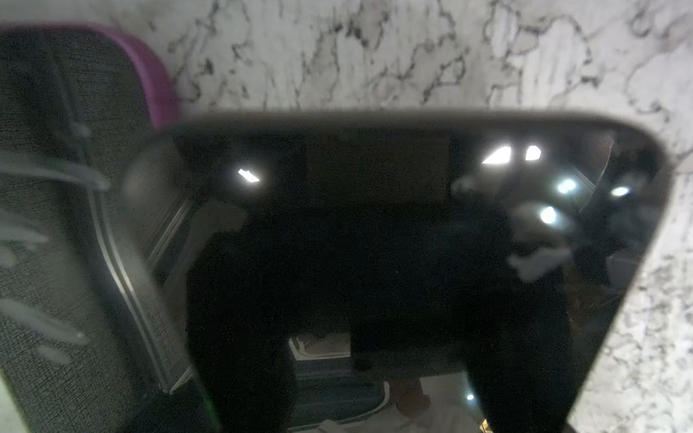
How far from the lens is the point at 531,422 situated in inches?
2.28

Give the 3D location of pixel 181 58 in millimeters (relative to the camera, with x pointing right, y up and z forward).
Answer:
(-39, 36, 82)

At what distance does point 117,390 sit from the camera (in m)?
0.104

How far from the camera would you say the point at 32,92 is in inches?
3.14

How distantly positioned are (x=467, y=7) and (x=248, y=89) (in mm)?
54

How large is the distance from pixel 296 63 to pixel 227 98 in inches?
0.78

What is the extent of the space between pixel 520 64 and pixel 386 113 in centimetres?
3.3

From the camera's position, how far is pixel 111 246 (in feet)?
0.289

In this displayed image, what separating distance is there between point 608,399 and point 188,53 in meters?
0.150

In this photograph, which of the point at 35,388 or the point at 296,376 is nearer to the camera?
the point at 296,376

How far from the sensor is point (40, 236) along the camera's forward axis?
0.299 ft

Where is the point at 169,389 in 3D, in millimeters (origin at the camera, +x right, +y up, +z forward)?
(-51, -48, 98)

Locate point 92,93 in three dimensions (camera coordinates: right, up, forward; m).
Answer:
(-0.055, 0.025, 0.077)

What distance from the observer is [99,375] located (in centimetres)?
10.3

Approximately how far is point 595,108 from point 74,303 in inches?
5.67

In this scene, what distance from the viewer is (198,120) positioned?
82 mm

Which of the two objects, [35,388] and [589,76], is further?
[35,388]

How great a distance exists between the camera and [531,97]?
0.067 meters

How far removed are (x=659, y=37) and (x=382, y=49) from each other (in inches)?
2.41

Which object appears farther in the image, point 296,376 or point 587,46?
point 296,376

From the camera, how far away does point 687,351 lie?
0.074 m
